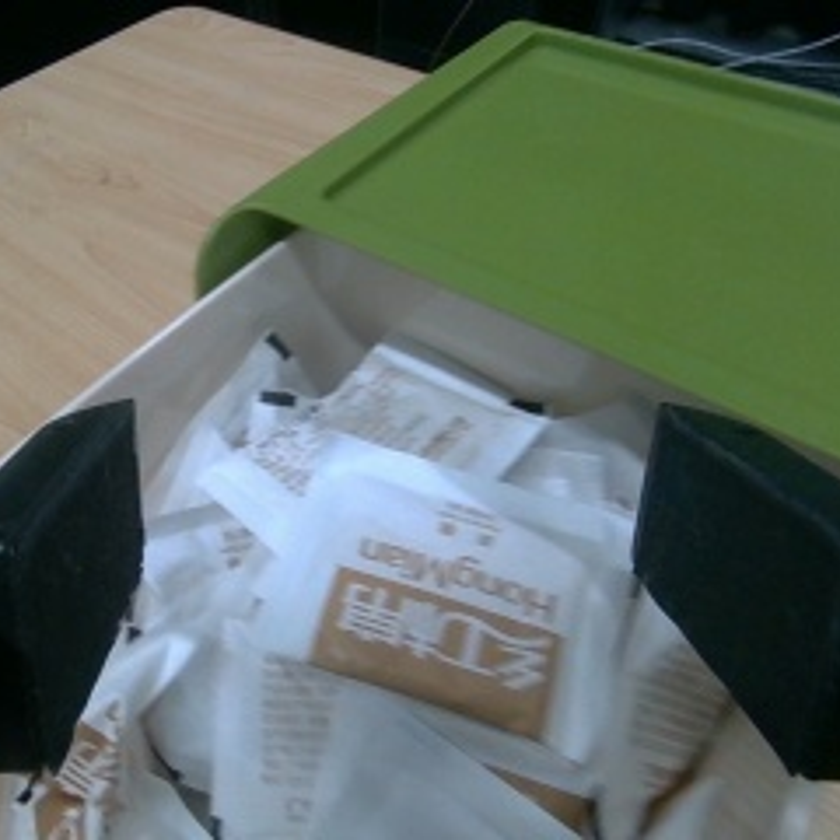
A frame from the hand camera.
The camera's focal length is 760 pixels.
If a robot asked for the leftmost of the white packet at (453, 572) and the lid picked the white packet at (453, 572), did it make a mistake? -> no
Pushing the lid from its right side in the image, would it travel toward the edge or the middle of the photo? -> the middle
If you spun the picture half a turn, which of the white packet at (453, 572) or the lid would sit higher in the frame? -> the white packet
